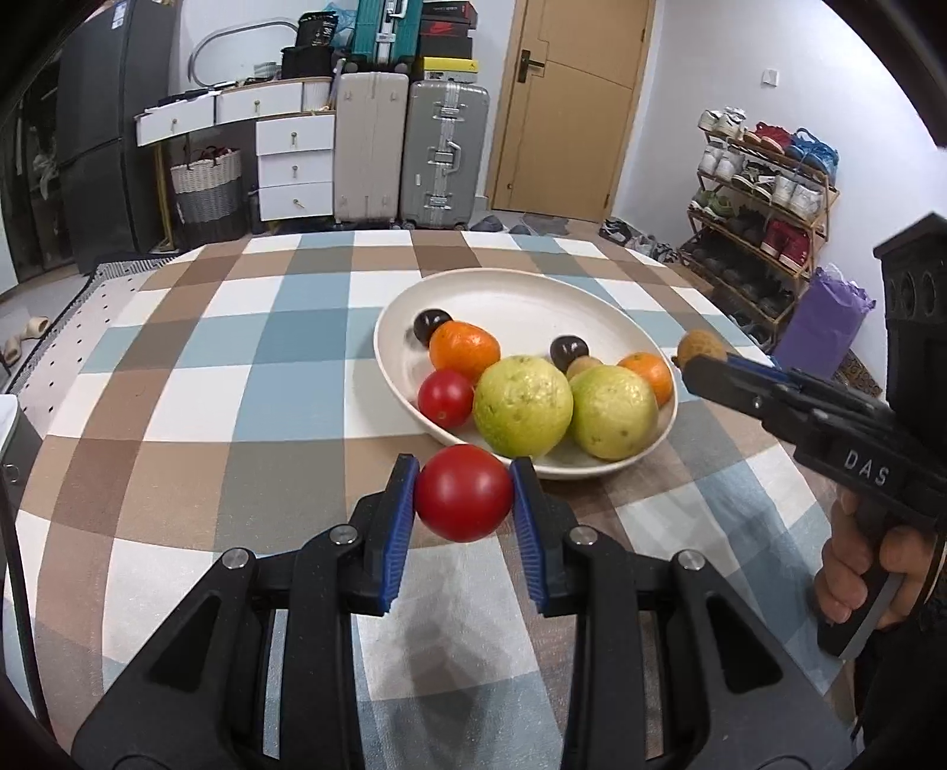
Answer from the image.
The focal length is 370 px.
The width of the red tomato is 0.030m.
Of the two, the red tomato and the white bowl, the farther is the white bowl.
